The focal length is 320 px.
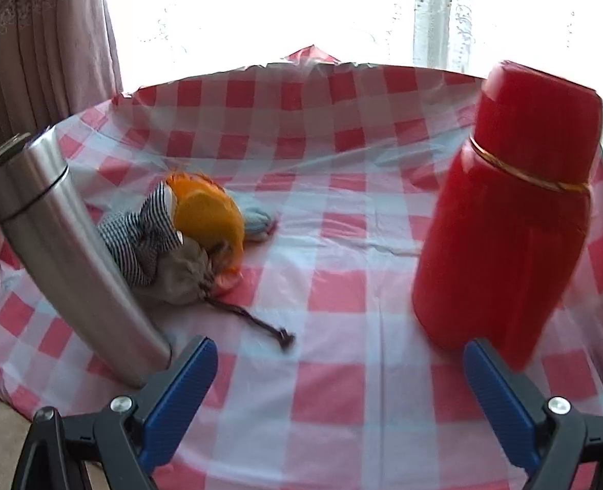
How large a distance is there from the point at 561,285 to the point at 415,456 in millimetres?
156

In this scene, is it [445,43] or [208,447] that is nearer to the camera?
[208,447]

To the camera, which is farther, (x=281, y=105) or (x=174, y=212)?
(x=281, y=105)

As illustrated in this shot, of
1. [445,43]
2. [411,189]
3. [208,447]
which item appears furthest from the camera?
[445,43]

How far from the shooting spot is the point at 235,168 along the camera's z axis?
55.1 centimetres

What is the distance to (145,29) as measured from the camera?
1.752 feet

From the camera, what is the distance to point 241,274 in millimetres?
338

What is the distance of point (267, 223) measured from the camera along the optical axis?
1.242 ft

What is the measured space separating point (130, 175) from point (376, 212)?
0.447 metres

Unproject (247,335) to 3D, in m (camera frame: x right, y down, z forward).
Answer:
(-0.051, 0.082, 0.280)

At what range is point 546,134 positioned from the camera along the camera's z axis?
0.429 feet

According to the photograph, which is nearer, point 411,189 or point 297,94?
point 411,189

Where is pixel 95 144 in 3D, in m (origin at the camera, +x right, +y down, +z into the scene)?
(-0.410, -0.195, 0.500)

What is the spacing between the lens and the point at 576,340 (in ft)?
0.703

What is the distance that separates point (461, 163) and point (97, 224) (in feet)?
1.795

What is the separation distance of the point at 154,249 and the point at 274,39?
522 millimetres

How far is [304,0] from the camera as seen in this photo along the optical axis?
0.509 metres

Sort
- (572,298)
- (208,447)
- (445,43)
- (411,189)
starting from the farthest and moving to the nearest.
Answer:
(445,43), (411,189), (572,298), (208,447)

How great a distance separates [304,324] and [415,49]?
59.2 cm

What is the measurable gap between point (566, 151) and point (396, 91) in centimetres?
42.5

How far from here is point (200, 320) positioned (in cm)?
29.9

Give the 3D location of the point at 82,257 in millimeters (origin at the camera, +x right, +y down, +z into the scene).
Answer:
(-142, 7, 167)

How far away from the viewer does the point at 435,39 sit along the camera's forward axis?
50.5cm
